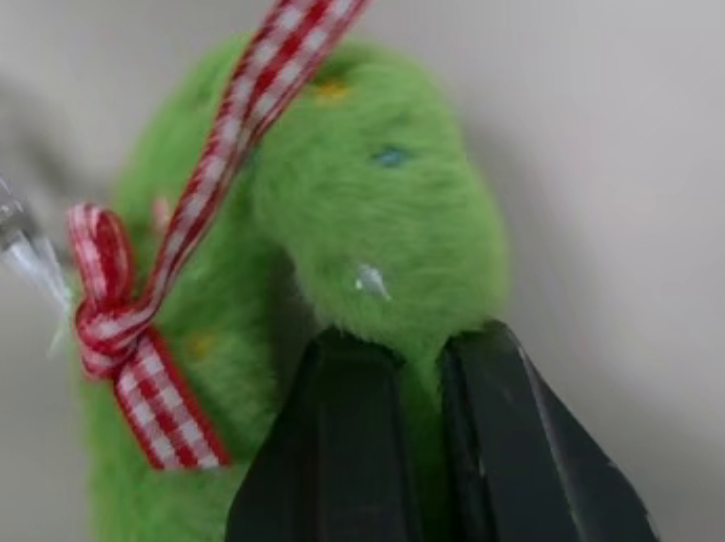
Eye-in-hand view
Q1. How far back from the lens is the red-and-white checked bow at x=116, y=322? (Unit: metres)
A1. 0.083 m

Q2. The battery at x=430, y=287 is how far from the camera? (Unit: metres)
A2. No battery in this image

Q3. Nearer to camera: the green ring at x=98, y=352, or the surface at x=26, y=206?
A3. Not in this picture

Q4. From the camera, how far is the surface at x=211, y=343? (Unit: metres)
A4. 0.087 m

Q5. Between the surface at x=595, y=486 and the surface at x=135, y=427, what's the distance? (Unit: metres)
A5. 0.045 m

